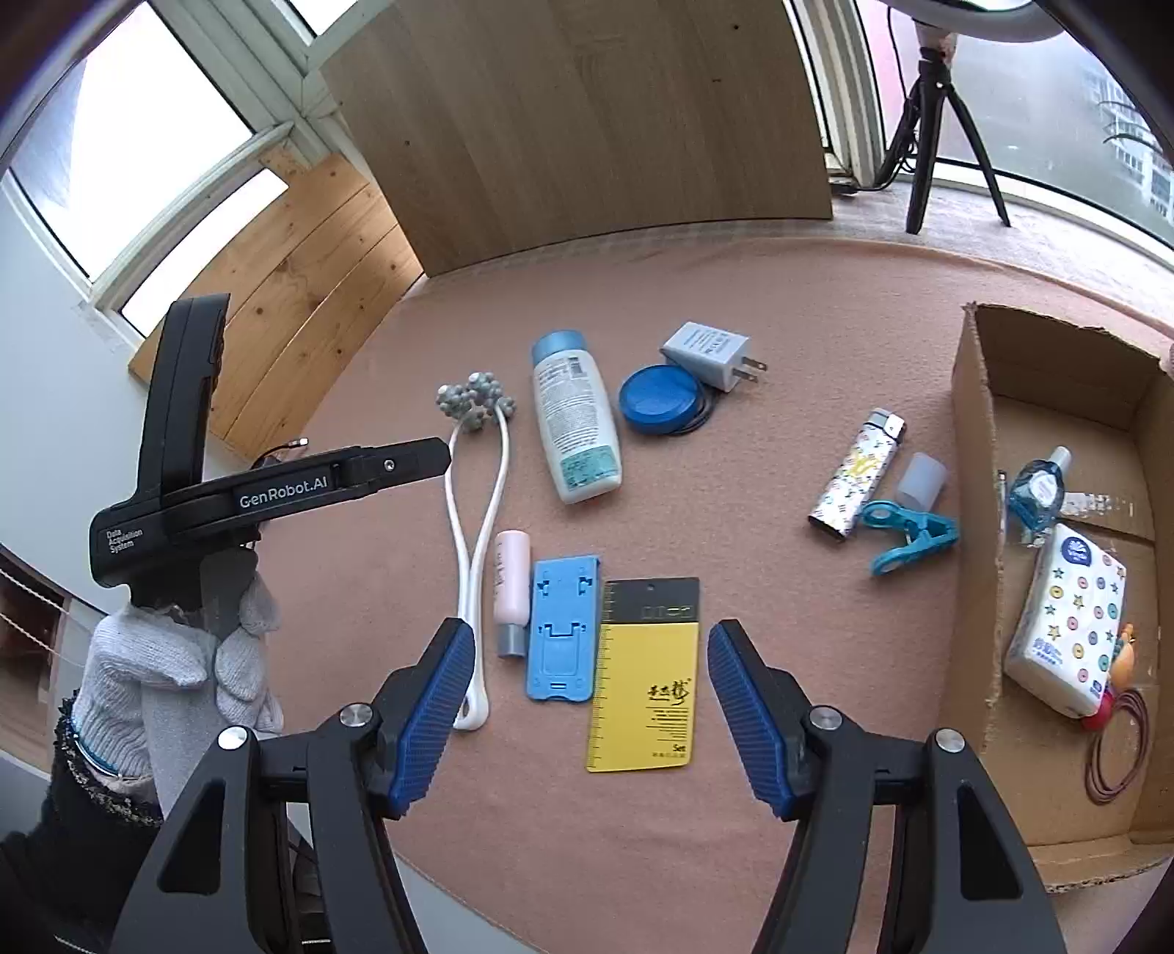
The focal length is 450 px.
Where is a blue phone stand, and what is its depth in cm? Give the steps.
Pixel: (561, 631)
Edges: (558, 700), (569, 557)
Apparent size = sqrt((569 - 558)^2 + (700 - 557)^2) = 143 px
Actual size: about 7.6 cm
Depth = focal length * actual size / apparent size = 450 * 7.6 / 143 = 23.9 cm
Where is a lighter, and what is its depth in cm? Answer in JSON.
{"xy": [858, 473], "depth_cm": 19.8}
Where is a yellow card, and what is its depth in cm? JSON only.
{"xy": [646, 675], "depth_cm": 20.3}
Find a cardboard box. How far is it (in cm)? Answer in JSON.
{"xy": [976, 440], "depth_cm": 14.9}
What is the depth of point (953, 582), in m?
0.162
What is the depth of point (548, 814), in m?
0.186
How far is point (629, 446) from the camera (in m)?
0.277
